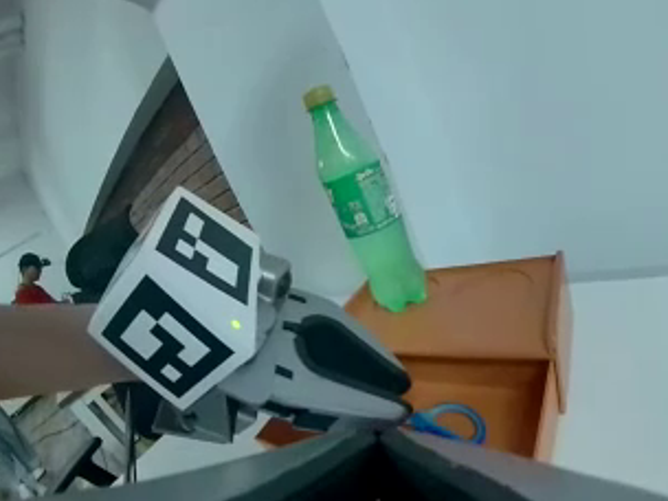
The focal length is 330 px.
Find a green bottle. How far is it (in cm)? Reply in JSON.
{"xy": [352, 176], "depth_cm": 29.7}
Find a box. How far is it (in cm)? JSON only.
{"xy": [484, 346], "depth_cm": 25.9}
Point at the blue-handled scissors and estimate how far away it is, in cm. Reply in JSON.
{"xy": [427, 418], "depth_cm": 27.8}
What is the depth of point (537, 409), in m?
0.25
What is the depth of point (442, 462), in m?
0.08
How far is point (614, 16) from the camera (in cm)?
32.8
